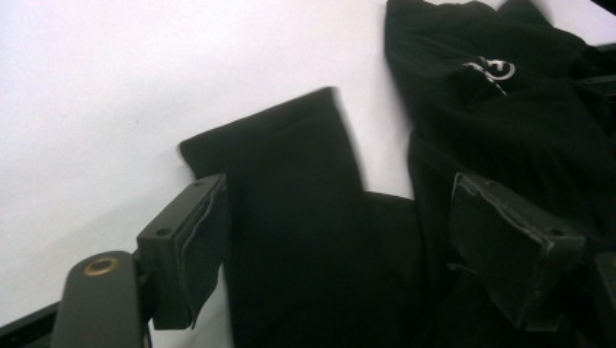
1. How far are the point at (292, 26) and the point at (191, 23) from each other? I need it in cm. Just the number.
6.4
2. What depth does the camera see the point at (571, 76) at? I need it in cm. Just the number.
24.9
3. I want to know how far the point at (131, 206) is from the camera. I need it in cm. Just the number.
12.4
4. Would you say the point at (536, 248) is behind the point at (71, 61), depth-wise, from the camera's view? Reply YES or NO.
NO
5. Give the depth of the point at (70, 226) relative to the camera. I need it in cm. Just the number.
11.5
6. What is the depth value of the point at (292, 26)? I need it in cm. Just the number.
20.9
